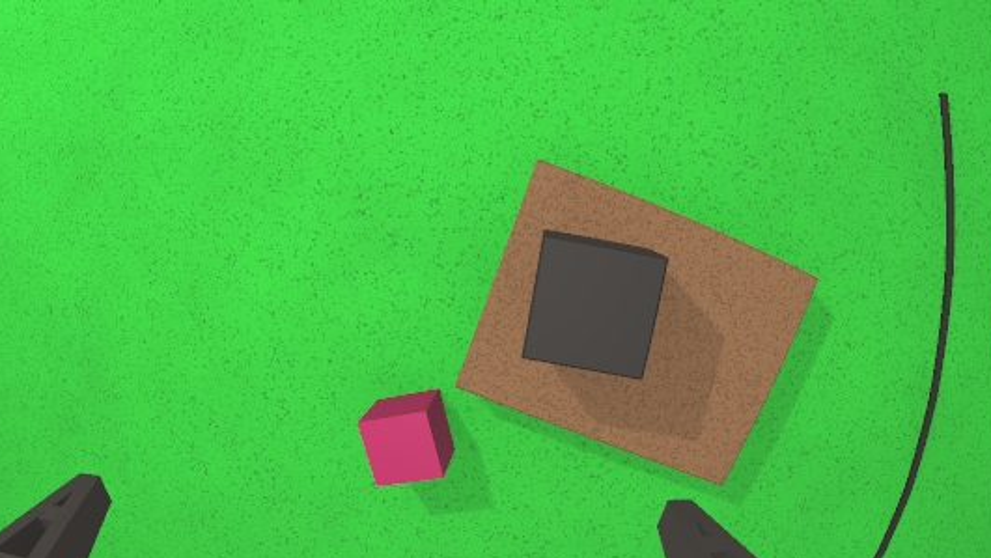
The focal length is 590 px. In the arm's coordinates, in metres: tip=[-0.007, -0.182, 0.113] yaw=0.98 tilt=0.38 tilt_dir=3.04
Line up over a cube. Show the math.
Cube: at (407, 437)
Spot straight below the gripper: (472, 341)
Error right in the picture ≈ -0.019 m
Error up in the picture ≈ -0.031 m
Picture right, in the arm's axes = (cos(yaw), sin(yaw)) = (cos(0.98), sin(0.98)) = (0.557, 0.830)
Picture up, in the arm's axes = (-sin(yaw), cos(yaw)) = (-0.830, 0.557)
Move = error right * picture right + error up * picture up = -0.019 * (0.557, 0.830) + (-0.031) * (-0.830, 0.557) = (0.015, -0.033) m
New position = tip + move = (-0.007, -0.182) + (0.015, -0.033) = (0.008, -0.215) m
Distance to move = sqrt(0.015^2 + (-0.033)^2) = 0.036 m
Lined up already (within 0.02 m)? 0.036 >= 0.02, so no
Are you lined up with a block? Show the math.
Block: at (594, 305)
Spot straight below the gripper: (472, 341)
Error right in the picture ≈ 0.040 m
Error up in the picture ≈ 0.025 m
Picture right, in the arm's axes = (cos(yaw), sin(yaw)) = (cos(0.98), sin(0.98)) = (0.557, 0.830)
Picture up, in the arm's axes = (-sin(yaw), cos(yaw)) = (-0.830, 0.557)
Move = error right * picture right + error up * picture up = 0.040 * (0.557, 0.830) + 0.025 * (-0.830, 0.557) = (0.002, 0.047) m
New position = tip + move = (-0.007, -0.182) + (0.002, 0.047) = (-0.005, -0.135) m
Distance to move = sqrt(0.002^2 + 0.047^2) = 0.047 m
Lined up (within 0.02 m)? 0.047 >= 0.02, so no
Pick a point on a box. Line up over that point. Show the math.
Box: at (695, 344)
Spot straight below the gripper: (472, 341)
Error right in the picture ≈ 0.079 m
Error up in the picture ≈ 0.008 m
Picture right, in the arm's axes = (cos(yaw), sin(yaw)) = (cos(0.98), sin(0.98)) = (0.557, 0.830)
Picture up, in the arm's axes = (-sin(yaw), cos(yaw)) = (-0.830, 0.557)
Move = error right * picture right + error up * picture up = 0.079 * (0.557, 0.830) + 0.008 * (-0.830, 0.557) = (0.037, 0.070) m
New position = tip + move = (-0.007, -0.182) + (0.037, 0.070) = (0.030, -0.112) m
Distance to move = sqrt(0.037^2 + 0.070^2) = 0.079 m
Lined up already (within 0.02 m)? 0.079 >= 0.02, so no
